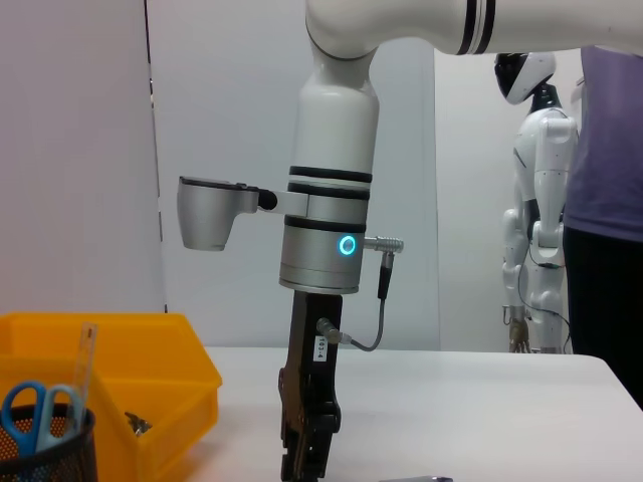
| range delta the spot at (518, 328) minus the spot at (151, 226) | 148 cm. |
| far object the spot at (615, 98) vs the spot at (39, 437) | The spot at (615, 98). |
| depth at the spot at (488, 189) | 254 cm. |
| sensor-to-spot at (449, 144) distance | 256 cm. |
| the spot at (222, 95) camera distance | 86 cm. |
